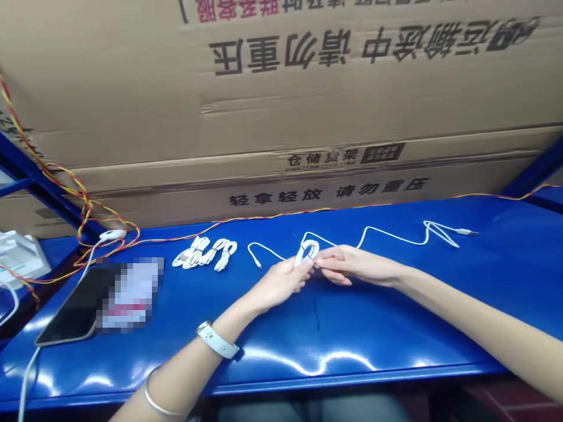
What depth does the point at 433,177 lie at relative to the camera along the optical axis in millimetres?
526

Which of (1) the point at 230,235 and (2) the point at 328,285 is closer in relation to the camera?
(2) the point at 328,285

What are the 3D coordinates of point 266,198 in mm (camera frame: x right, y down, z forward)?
(-41, -42, 459)

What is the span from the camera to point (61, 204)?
357mm

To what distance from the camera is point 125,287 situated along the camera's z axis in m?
0.322

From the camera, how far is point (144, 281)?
1.127ft

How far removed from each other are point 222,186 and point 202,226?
0.556 feet

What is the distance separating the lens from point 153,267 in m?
0.357

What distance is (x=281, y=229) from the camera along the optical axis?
47.8 cm

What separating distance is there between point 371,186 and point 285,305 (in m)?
0.410

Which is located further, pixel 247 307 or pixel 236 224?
pixel 236 224

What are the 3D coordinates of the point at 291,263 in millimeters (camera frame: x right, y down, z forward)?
(12, 106, 292)

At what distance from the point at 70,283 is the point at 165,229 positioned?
8.93 inches

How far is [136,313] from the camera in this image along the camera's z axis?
0.922 ft

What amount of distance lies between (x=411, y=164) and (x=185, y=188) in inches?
20.04

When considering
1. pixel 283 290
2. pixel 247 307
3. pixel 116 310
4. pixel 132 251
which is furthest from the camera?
pixel 132 251

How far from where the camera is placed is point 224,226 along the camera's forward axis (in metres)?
0.473

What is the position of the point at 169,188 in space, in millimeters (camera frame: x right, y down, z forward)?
(-249, -66, 375)

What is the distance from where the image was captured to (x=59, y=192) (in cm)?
33.9

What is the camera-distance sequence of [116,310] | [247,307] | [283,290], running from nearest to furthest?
[247,307]
[283,290]
[116,310]

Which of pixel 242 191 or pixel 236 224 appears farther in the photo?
pixel 236 224

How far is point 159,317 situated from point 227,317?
19.3 centimetres

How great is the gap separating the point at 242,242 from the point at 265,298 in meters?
0.203
